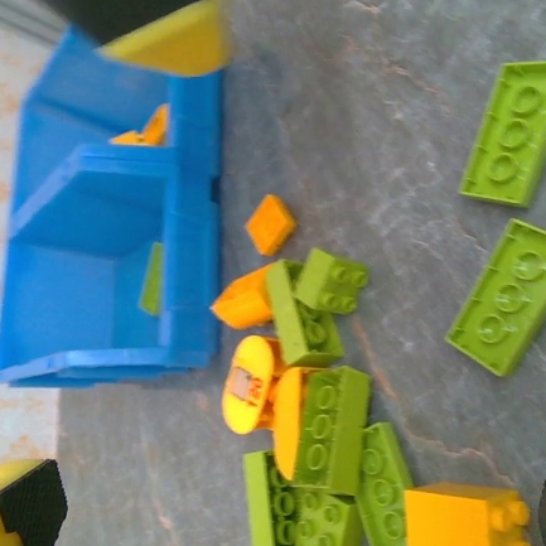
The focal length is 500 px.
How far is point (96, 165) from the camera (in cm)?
36.1
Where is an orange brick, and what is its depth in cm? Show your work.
Position in the image: (464, 531)
Edge pixels: (406, 535), (526, 535)
Apparent size = 526 - 406 = 120 px
True size ~ 5.0 cm
Depth = focal length * true size / apparent size = 500 * 5.0 / 120 = 20.8 cm
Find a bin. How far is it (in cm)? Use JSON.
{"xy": [101, 249], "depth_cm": 52.2}
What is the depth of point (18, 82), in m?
0.731
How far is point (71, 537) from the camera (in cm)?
55.8
